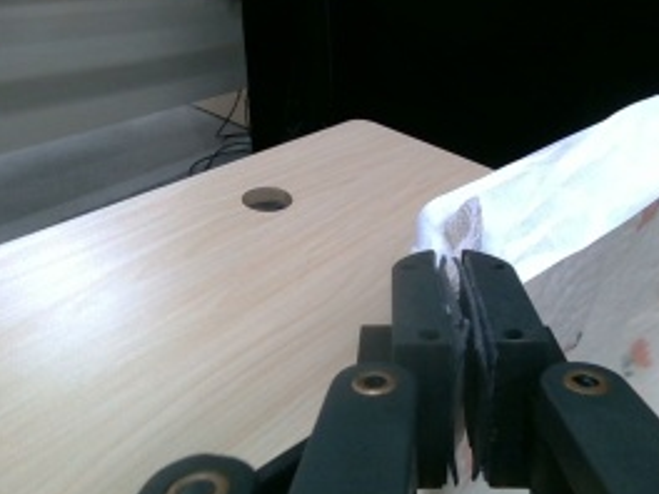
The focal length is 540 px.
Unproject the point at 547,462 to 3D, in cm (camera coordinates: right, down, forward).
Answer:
(2.9, 2.8, 6.7)

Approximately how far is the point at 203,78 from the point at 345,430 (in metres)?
1.794

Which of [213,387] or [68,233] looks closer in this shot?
[213,387]

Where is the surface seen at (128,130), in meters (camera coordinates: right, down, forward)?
(-0.642, -0.374, 1.856)

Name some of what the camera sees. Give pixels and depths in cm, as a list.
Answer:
- cloth (595, 200): 16.3 cm

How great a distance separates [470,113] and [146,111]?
94.1 cm

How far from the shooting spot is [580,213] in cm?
15.9

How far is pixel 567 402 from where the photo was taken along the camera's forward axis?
63 mm

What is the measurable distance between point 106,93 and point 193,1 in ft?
1.194

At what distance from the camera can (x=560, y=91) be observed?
3.545 ft

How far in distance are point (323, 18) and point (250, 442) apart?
1.172 meters

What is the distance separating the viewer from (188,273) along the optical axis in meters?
0.451

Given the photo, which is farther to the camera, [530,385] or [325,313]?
[325,313]

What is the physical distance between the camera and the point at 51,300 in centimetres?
41.7

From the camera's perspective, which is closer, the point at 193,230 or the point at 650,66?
the point at 193,230

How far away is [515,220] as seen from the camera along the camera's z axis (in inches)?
5.98

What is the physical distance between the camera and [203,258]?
0.468m

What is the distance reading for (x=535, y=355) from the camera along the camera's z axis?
7.3cm
